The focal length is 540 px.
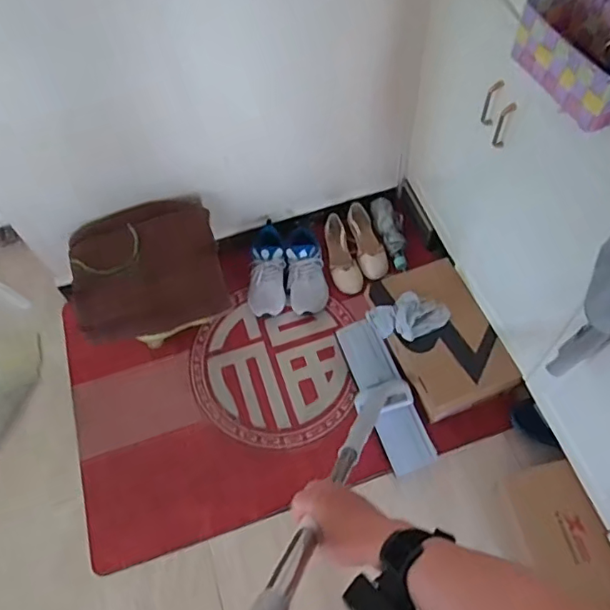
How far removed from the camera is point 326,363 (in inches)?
61.06

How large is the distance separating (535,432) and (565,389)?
22.8 cm

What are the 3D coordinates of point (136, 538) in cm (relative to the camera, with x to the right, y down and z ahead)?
(-42.2, 58.4, 135.7)

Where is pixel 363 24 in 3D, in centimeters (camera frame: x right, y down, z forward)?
(14.8, -71.0, 137.7)

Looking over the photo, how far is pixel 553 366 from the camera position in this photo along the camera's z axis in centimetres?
101.7

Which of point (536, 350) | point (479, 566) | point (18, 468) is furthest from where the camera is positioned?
point (18, 468)

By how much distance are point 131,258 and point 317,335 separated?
55.8 centimetres

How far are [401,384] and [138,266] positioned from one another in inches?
29.67

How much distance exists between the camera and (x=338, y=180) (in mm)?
1686

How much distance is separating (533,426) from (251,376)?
2.486 ft

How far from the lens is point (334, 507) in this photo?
1.846ft

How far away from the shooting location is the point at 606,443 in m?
1.069

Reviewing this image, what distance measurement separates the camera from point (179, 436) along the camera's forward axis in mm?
1484

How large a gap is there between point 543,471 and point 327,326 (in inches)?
26.47

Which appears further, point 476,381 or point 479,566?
point 476,381

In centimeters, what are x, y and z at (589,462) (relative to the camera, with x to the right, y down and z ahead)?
(60.9, 33.7, 116.2)

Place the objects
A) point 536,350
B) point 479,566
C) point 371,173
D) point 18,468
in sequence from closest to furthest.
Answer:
point 479,566 < point 536,350 < point 18,468 < point 371,173

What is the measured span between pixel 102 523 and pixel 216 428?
0.363 metres

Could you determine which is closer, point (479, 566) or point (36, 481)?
point (479, 566)

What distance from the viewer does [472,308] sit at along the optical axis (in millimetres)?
1475

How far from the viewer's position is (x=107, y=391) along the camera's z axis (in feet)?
5.109

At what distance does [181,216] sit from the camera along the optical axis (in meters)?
1.390
